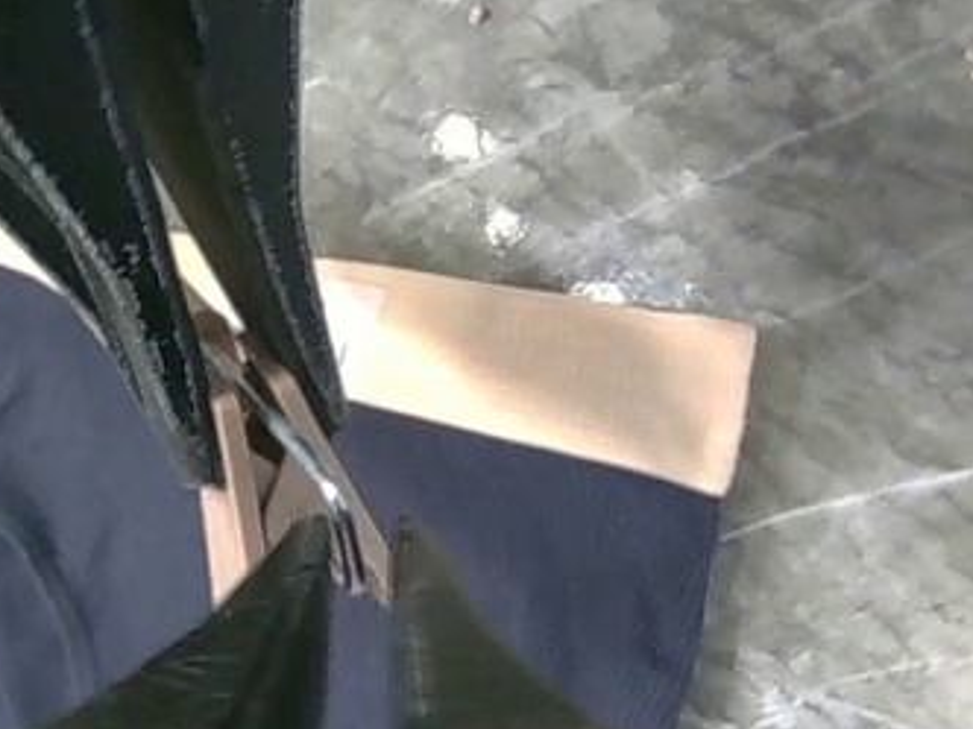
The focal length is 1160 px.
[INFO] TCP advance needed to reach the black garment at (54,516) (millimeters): 129
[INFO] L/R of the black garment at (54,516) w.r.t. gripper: left
